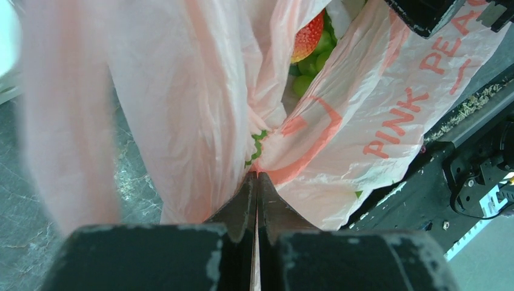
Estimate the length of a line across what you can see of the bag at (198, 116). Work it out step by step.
Physical span ≈ 25.9 cm
Endpoints: (23, 116), (440, 116)
Apparent span = 440 − 23 = 417 px
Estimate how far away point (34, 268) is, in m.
0.173
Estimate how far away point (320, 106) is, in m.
0.170
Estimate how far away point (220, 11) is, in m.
0.132
